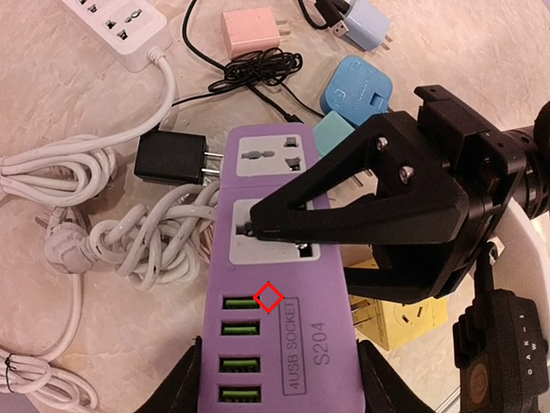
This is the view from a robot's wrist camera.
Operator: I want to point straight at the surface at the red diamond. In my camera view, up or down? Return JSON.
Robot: {"result": "up"}
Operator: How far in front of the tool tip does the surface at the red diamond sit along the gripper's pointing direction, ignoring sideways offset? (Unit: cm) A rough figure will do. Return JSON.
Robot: {"result_cm": 1}
